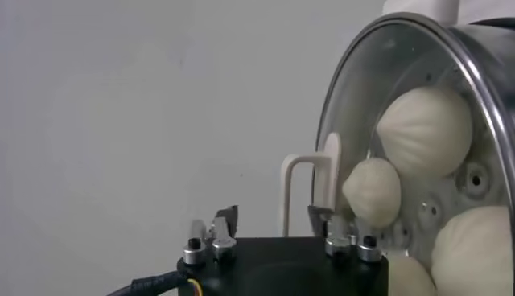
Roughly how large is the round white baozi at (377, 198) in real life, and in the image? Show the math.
Physical size ≈ 6.9 cm
Edges: (360, 163), (390, 222)
Size in pixels = sqrt((390 - 360)^2 + (222 - 163)^2) = 66 px
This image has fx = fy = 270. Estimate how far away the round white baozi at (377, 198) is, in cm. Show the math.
Distance from the camera = focal length * physical size / size in pixels = 270 * 6.9 / 66 = 28.2 cm
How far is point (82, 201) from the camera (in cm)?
57.0
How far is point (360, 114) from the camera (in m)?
0.30
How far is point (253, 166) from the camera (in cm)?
56.6
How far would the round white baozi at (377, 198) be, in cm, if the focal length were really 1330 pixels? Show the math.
Distance from the camera = focal length * physical size / size in pixels = 1330 * 6.9 / 66 = 139.0 cm
